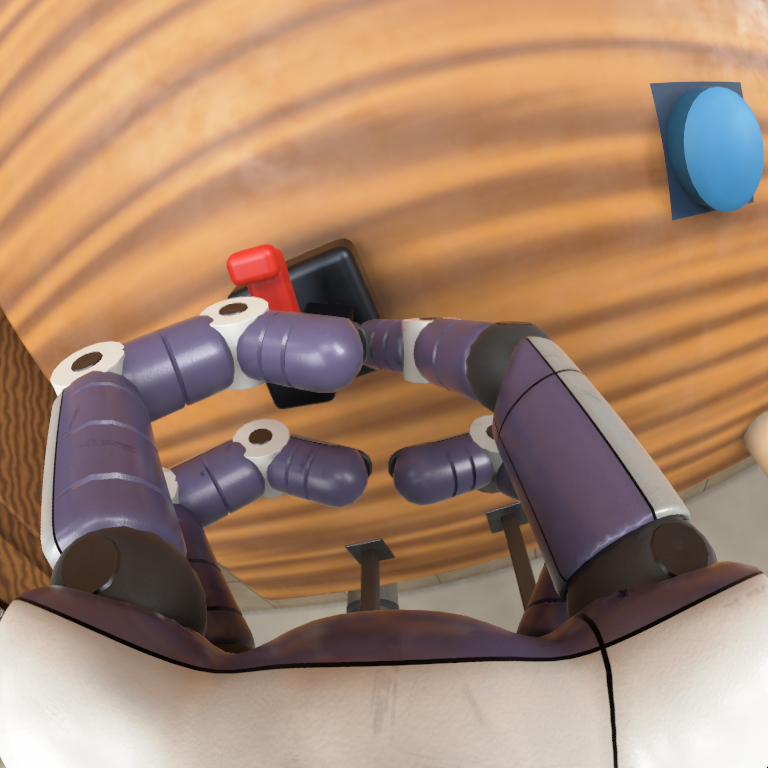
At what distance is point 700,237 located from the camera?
0.781 feet

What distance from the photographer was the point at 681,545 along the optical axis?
4.9 cm

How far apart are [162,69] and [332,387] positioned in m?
0.247

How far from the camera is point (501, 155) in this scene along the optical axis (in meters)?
0.217

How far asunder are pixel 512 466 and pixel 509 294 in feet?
0.696

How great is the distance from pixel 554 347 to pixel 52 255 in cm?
36.1

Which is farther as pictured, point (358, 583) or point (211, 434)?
point (358, 583)

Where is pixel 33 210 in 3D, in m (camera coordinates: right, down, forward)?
(-0.286, -0.142, 0.211)

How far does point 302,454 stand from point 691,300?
34.1 cm

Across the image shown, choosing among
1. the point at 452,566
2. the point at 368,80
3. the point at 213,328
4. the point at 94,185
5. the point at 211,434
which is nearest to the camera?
the point at 213,328

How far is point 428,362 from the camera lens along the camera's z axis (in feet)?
0.480

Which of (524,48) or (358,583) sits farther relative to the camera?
(358,583)

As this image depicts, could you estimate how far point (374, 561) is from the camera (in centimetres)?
43.0

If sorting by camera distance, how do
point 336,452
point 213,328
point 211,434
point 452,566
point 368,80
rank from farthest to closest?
point 452,566, point 211,434, point 368,80, point 336,452, point 213,328

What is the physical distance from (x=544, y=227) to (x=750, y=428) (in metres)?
0.420

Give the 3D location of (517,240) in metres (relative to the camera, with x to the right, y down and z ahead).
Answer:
(0.092, -0.098, 0.249)

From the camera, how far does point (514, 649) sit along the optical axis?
0.123 feet

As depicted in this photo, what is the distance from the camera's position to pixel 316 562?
467mm

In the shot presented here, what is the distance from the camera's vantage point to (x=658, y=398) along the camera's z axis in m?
0.331

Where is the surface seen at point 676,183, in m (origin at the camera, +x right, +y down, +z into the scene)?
(0.222, -0.152, 0.216)

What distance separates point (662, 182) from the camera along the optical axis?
0.217 m

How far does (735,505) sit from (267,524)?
2481 millimetres

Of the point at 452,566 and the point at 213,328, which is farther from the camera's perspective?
the point at 452,566
